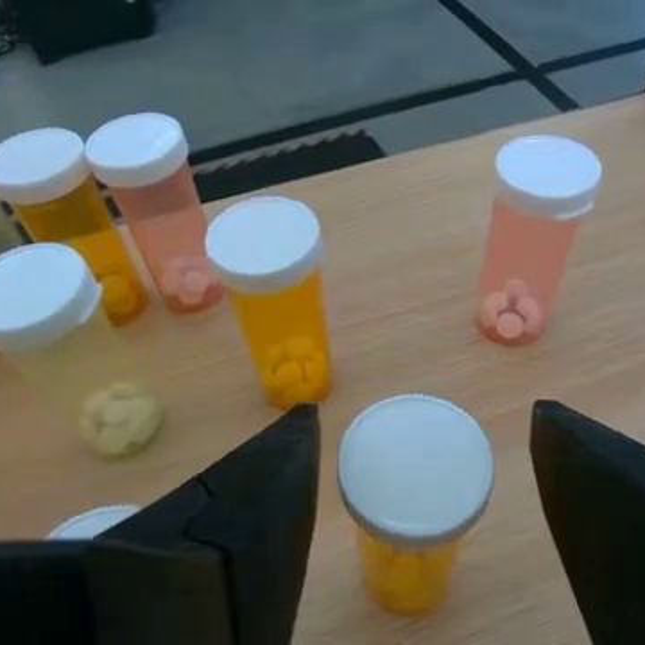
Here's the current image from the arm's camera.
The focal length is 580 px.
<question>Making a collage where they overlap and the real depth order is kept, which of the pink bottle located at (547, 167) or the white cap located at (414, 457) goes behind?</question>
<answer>the pink bottle</answer>
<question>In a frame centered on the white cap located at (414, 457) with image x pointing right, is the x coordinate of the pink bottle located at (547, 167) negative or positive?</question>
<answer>positive</answer>
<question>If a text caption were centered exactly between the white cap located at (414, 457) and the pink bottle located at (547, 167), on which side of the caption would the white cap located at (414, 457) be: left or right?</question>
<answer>left</answer>
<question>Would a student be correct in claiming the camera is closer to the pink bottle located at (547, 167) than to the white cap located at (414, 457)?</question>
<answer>no</answer>
